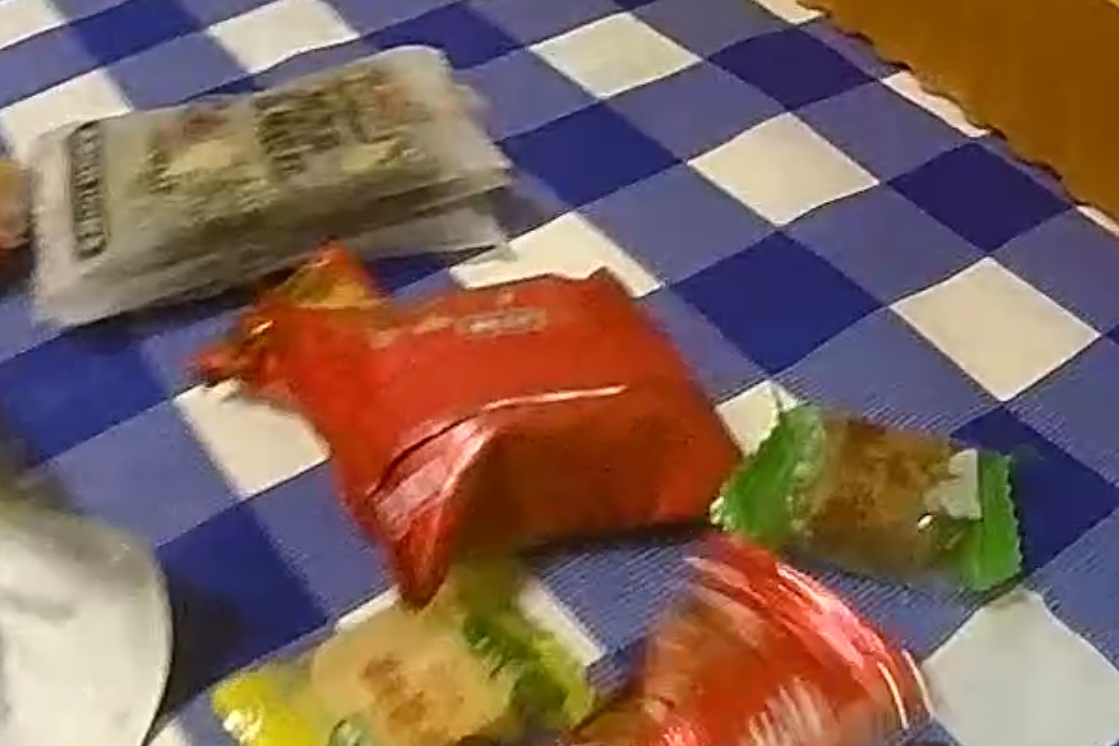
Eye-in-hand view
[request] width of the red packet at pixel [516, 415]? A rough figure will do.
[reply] 4 centimeters
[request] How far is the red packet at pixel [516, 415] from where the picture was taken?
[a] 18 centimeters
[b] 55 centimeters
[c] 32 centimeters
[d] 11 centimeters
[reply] a
